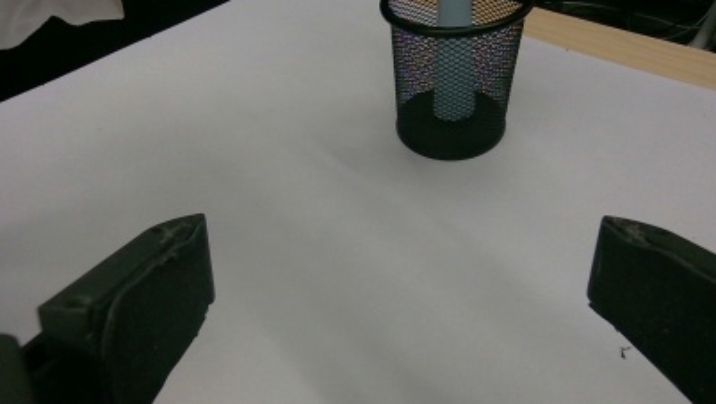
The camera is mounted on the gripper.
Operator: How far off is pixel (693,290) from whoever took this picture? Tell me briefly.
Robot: 2.5 inches from the camera.
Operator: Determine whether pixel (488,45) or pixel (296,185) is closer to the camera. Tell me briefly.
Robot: The nearer one is pixel (488,45).
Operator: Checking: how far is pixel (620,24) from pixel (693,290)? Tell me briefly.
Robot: 70.2 inches or so.
